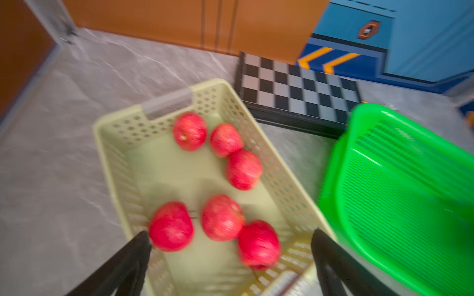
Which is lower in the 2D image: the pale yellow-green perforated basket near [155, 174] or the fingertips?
the fingertips
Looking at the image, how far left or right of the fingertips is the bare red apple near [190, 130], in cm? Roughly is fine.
7 centimeters to the left
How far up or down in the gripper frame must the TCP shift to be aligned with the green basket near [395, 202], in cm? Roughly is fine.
16 centimeters down
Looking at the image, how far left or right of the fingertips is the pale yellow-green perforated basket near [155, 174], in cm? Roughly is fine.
13 centimeters to the left
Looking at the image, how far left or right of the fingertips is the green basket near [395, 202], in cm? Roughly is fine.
34 centimeters to the right
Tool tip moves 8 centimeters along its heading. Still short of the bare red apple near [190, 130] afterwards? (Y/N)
Y
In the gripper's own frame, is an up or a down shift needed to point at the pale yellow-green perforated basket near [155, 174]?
down
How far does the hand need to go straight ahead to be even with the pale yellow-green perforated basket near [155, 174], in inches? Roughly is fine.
7 inches
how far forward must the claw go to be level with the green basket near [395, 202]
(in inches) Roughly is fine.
8 inches
